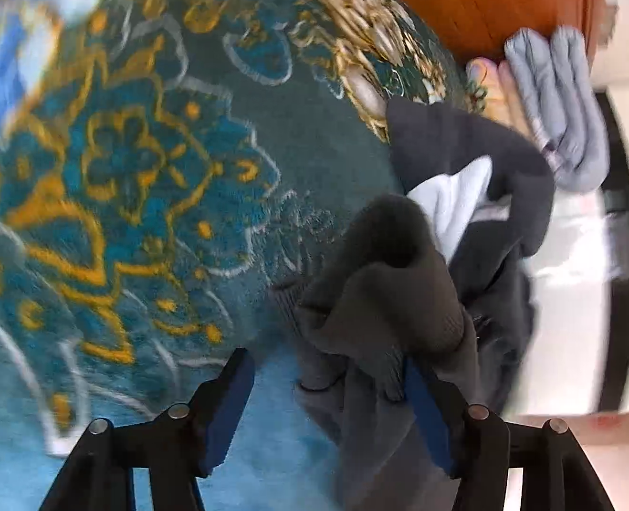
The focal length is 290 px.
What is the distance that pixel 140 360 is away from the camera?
0.287ft

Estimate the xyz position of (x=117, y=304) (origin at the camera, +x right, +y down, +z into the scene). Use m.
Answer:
(-0.068, 0.016, 0.084)

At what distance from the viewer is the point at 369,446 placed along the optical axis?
0.119 metres

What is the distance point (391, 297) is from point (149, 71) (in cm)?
13.9

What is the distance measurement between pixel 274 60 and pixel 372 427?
215 millimetres

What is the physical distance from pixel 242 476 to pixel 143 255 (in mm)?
112

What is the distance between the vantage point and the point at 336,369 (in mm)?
135

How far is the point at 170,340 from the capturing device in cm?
9.8

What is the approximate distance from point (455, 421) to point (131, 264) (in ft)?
0.382

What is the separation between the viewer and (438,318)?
0.346 ft

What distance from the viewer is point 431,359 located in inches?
4.31

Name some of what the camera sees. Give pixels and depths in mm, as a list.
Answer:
- bunched grey pant leg cuff [382,303]: 108 mm
- blanket [130,179]: 90 mm

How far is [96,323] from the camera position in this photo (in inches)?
3.03

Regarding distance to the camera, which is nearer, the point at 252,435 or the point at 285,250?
the point at 252,435

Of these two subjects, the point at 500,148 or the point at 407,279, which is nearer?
the point at 407,279

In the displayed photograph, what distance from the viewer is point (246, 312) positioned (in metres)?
0.128

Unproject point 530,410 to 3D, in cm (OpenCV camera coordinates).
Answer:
(149.7, 104.5, 141.5)

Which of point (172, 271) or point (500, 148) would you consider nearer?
point (172, 271)
